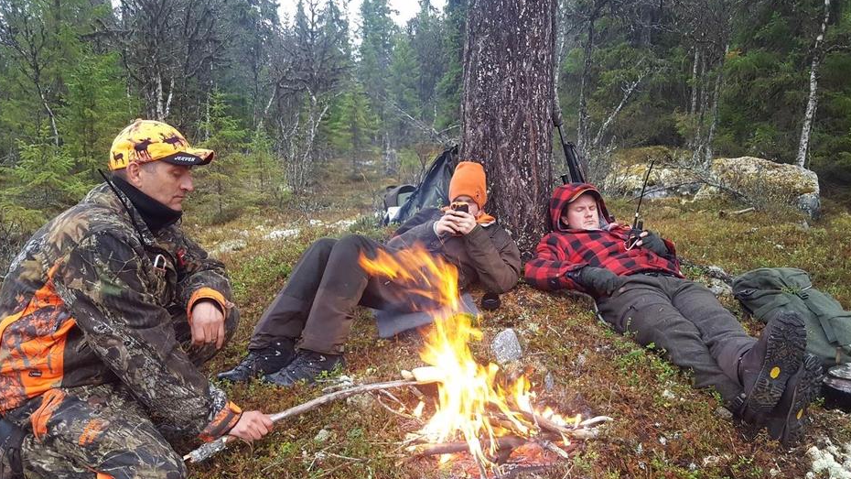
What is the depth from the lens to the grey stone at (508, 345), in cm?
384.6
